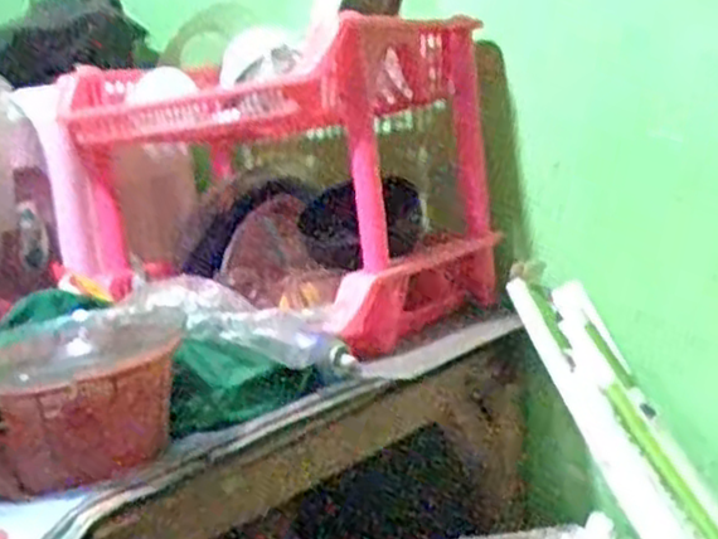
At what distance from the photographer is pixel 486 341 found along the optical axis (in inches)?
41.99

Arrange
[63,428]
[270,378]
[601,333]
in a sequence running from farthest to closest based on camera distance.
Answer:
[601,333], [270,378], [63,428]

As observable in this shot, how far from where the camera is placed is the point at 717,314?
1.032m

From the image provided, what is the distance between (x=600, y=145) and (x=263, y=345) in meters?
0.461

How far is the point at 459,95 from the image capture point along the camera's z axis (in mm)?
1155

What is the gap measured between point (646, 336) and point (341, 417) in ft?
1.230

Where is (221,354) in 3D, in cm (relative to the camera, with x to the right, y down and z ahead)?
(-12.4, 7.6, 85.6)

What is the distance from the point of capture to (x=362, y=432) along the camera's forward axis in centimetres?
94.0

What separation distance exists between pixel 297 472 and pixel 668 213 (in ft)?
1.591

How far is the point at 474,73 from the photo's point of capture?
1.144 metres

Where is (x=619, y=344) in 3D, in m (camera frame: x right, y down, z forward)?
(0.290, 0.084, 1.066)

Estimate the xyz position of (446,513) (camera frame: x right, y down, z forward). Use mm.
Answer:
(96, 266, 1039)

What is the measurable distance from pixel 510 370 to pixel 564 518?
0.205 m

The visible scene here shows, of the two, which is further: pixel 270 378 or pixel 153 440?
pixel 270 378

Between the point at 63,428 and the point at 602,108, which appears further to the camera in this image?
the point at 602,108

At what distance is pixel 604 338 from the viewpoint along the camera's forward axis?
1.075 metres

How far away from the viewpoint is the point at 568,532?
1.115m

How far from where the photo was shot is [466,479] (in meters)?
1.055

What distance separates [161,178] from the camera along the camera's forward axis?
3.927ft

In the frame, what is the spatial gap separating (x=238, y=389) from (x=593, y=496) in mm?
533

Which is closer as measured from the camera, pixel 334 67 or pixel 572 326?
pixel 334 67

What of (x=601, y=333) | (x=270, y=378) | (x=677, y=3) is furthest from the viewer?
(x=601, y=333)

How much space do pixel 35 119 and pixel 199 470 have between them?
557 mm
